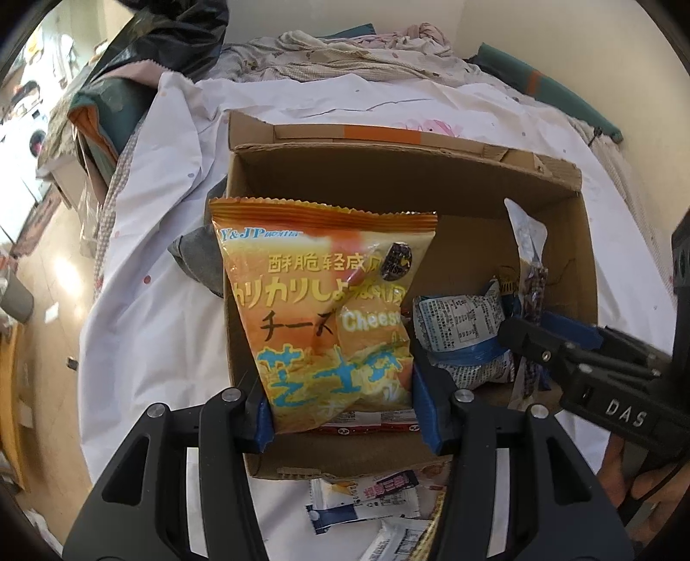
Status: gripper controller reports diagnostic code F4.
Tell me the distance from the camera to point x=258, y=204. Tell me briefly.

Somewhere near 8.6 cm.

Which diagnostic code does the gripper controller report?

Code F4

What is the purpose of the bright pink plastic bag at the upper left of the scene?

The plastic bag at the upper left is black rather than pink, and its purpose is not evident.

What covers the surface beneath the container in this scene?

The surface is covered with a white sheet.

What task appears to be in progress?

The gripper appears to be moving a snack bag into or out of a cardboard box.

